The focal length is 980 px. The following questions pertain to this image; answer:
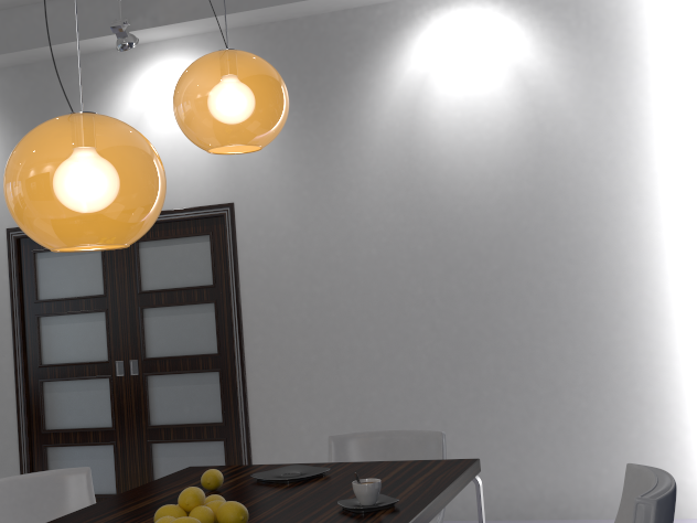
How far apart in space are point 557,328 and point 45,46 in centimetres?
380

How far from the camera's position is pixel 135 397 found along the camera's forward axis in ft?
21.7

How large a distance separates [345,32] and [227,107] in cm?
345

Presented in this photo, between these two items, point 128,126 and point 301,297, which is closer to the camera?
point 128,126

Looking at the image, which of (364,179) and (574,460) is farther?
(364,179)

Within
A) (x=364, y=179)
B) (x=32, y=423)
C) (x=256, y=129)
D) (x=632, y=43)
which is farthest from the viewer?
(x=32, y=423)

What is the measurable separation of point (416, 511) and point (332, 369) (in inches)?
138

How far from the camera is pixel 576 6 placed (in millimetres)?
5698

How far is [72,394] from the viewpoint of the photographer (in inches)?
268

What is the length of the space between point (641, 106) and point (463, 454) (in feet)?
7.53

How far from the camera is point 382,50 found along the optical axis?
608 centimetres

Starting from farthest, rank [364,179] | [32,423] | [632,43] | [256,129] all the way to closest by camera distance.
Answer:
1. [32,423]
2. [364,179]
3. [632,43]
4. [256,129]

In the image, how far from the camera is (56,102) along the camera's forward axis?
6.83m

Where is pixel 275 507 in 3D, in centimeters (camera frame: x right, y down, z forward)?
(-21, 71, 287)

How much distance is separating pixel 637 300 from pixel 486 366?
0.96 metres

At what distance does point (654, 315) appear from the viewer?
5.53m

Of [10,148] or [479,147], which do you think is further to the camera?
[10,148]

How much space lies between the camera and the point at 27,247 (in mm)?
6919

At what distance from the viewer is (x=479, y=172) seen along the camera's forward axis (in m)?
5.87

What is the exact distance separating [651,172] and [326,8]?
2228 mm

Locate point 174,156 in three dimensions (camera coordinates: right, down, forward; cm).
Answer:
(-116, -70, 653)

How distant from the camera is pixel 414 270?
5.99 meters

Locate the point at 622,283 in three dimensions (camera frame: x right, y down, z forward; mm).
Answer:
(1577, 124, 5593)
